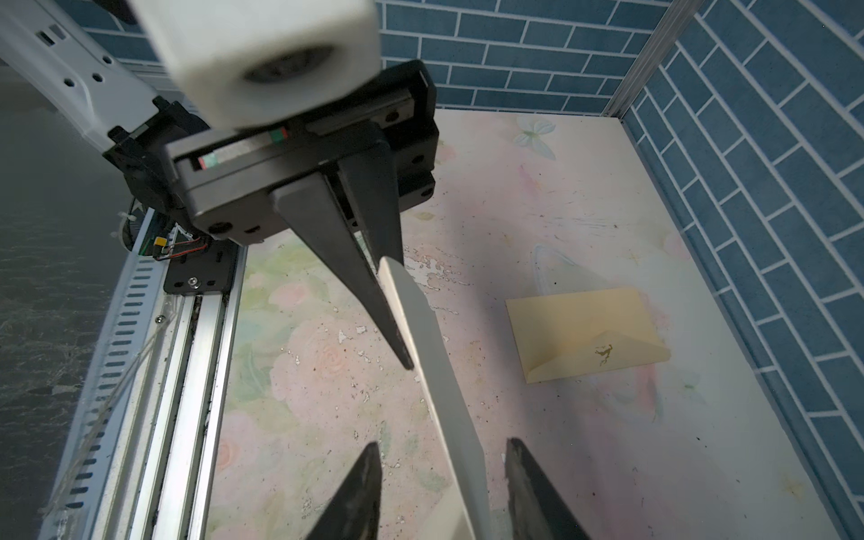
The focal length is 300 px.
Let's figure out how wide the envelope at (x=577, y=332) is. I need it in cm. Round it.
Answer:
About 11 centimeters, judging by the image.
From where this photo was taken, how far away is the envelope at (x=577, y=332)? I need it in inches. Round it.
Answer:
I'd estimate 17 inches.
